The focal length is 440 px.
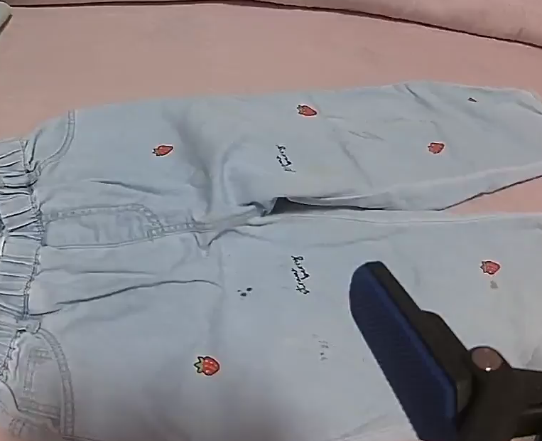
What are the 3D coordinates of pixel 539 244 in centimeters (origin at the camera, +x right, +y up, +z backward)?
(26.8, -3.6, -37.3)

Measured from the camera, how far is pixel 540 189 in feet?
1.393

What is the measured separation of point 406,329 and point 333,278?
23.0cm

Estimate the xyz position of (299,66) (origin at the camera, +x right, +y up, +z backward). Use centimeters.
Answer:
(3.7, 17.4, -48.1)

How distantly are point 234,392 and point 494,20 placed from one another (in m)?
0.650

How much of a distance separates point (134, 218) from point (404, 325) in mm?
252

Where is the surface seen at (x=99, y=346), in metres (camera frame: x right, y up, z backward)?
(-0.103, -0.083, -0.253)

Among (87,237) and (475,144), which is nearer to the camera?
(87,237)

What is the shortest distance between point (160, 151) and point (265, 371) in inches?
7.66

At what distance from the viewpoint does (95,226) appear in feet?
0.984

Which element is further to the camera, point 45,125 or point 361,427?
point 45,125

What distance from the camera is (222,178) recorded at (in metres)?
0.333

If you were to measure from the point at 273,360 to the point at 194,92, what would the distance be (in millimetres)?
279

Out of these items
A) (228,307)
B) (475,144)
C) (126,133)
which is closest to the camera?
(228,307)

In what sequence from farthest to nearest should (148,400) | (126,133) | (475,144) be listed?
(475,144) → (126,133) → (148,400)

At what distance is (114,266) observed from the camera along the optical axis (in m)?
0.286

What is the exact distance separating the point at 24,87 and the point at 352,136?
0.344 m

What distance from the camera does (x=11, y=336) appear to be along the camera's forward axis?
241mm

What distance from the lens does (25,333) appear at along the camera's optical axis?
0.244 metres

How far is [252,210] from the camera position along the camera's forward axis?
1.087 feet

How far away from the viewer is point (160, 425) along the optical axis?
0.238 metres

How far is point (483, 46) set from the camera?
58.6 cm
